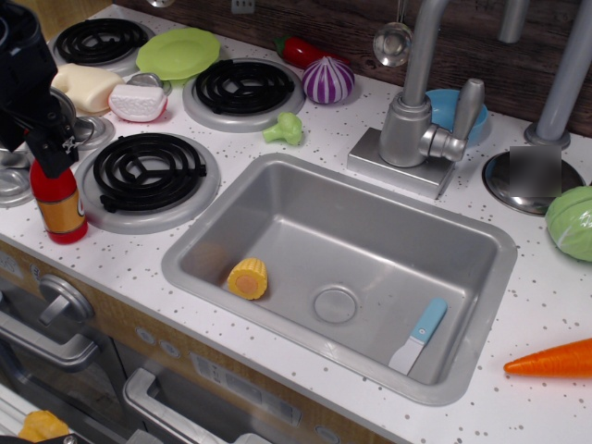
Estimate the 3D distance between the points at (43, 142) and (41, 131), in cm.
0.8
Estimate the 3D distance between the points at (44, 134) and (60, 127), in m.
0.02
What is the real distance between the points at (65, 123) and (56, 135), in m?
0.01
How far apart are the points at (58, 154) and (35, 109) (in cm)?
4.8
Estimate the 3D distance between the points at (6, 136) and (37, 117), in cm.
8.0
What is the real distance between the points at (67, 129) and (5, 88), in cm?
4.6
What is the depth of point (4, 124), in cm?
41.5
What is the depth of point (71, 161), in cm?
42.1
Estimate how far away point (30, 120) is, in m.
0.38
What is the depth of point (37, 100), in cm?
36.9
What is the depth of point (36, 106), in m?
0.37
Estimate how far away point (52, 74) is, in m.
0.38
